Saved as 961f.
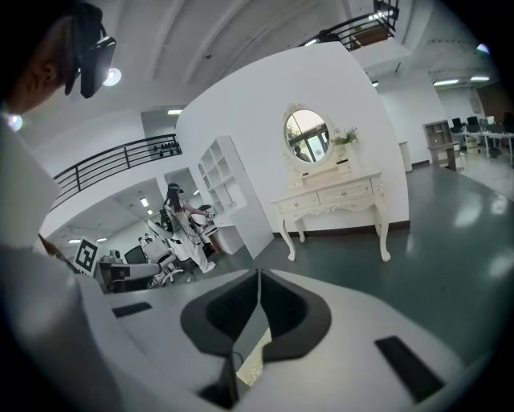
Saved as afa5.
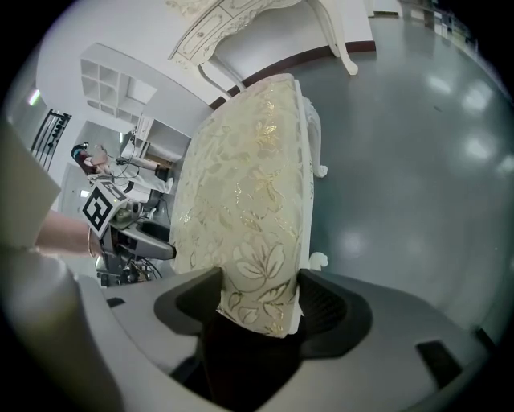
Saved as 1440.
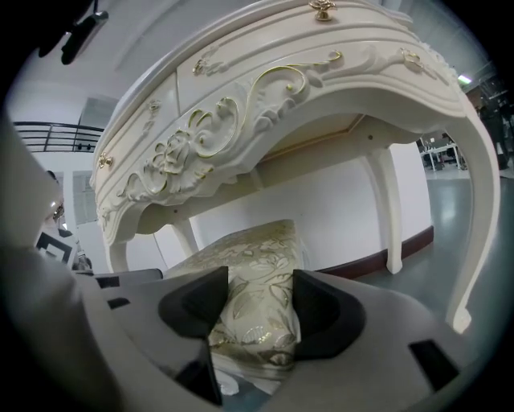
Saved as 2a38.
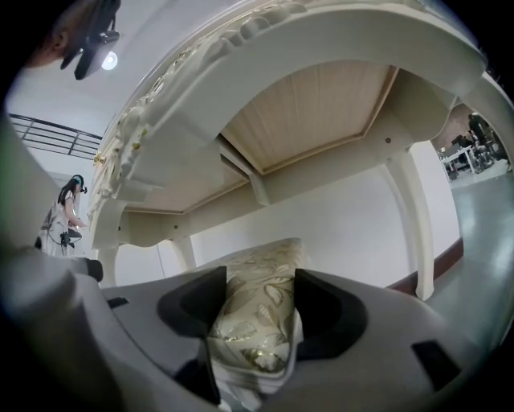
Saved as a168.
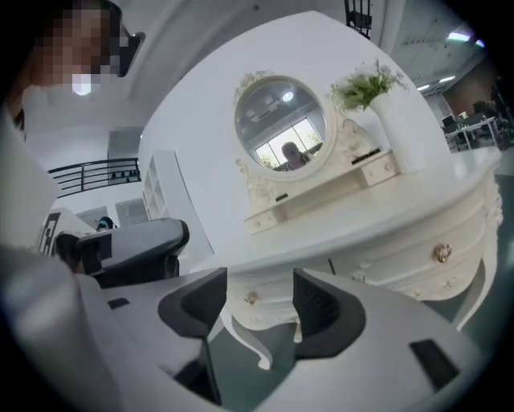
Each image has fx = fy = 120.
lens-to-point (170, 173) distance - 4.1ft.
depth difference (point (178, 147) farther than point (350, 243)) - 3.4ft.
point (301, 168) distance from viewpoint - 1.8ft.
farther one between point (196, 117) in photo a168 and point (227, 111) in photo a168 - Point (196, 117) in photo a168.
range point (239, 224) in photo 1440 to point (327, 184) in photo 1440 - 1.4ft.
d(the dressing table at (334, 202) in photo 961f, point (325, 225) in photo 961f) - 2.5ft.
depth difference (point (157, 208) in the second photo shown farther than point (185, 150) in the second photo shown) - 1.2ft.
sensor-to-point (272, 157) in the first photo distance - 5.2ft.
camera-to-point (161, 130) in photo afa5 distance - 4.5ft.
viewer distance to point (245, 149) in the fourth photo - 0.7ft.
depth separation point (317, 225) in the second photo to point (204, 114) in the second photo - 3.1ft.
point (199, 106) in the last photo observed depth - 2.9ft.
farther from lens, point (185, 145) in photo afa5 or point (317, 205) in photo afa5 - Point (185, 145) in photo afa5.
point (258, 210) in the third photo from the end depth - 1.8ft.
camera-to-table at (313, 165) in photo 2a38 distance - 1.0ft.
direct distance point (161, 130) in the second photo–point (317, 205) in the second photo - 7.4ft.
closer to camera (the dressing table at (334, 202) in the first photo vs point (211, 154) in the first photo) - The dressing table at (334, 202) in the first photo.
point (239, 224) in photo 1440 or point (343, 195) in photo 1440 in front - Point (343, 195) in photo 1440.
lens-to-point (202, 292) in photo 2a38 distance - 0.2ft.
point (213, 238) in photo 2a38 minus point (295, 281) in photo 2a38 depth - 1.5ft.
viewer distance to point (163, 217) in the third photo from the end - 1.5ft.
